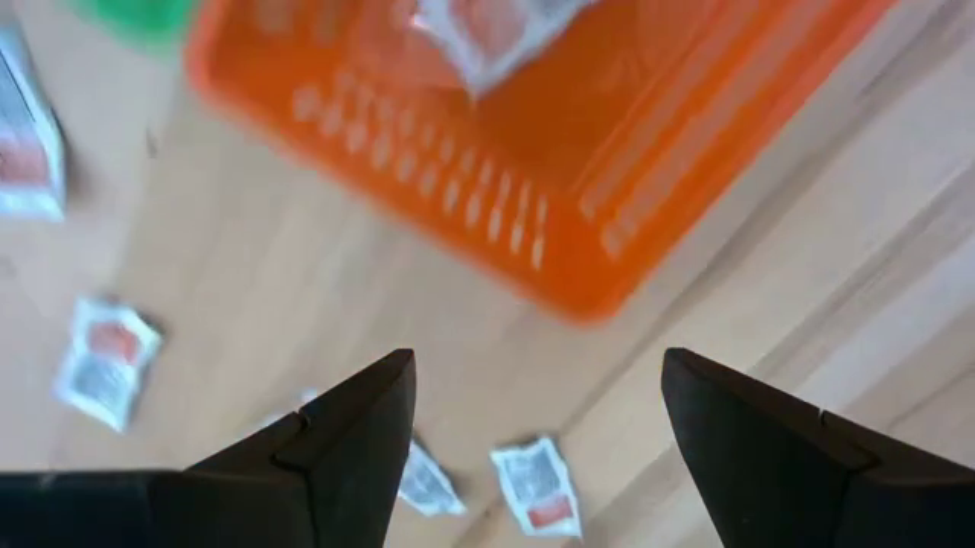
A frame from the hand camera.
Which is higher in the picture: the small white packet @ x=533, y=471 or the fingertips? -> The fingertips are higher in the picture.
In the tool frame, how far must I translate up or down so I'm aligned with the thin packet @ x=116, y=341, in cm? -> Go 3.7 centimetres down.
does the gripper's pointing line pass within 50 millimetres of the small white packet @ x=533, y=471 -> No
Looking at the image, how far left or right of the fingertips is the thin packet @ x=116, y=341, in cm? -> It's 16.4 centimetres to the left.
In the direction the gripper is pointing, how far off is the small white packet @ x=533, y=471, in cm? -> About 8.3 centimetres.
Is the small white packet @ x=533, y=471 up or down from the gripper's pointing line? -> You'd move down.
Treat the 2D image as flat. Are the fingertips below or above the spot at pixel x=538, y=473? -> In the 2D image, the fingertips are above the spot at pixel x=538, y=473.
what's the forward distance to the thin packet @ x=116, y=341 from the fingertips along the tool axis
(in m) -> Roughly 0.082 metres.
